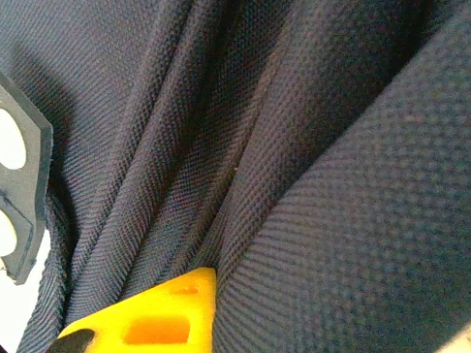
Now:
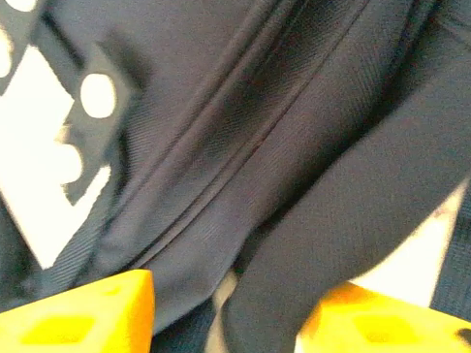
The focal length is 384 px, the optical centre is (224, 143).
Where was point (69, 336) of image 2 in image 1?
on the gripper
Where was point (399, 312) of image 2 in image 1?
on the gripper
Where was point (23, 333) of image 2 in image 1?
on the gripper
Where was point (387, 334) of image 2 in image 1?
on the gripper
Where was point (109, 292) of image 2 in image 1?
on the gripper
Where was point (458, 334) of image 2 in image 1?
on the gripper
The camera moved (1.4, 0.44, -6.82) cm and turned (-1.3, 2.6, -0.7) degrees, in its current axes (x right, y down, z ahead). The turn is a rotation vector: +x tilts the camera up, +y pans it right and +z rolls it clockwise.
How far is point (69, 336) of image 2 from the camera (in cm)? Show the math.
Same point in image 1: it moves with the camera, so can't triangulate
Depth by eye ≈ 7.2 cm
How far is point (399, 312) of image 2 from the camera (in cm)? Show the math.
Same point in image 1: it moves with the camera, so can't triangulate
Depth by eye ≈ 7.0 cm
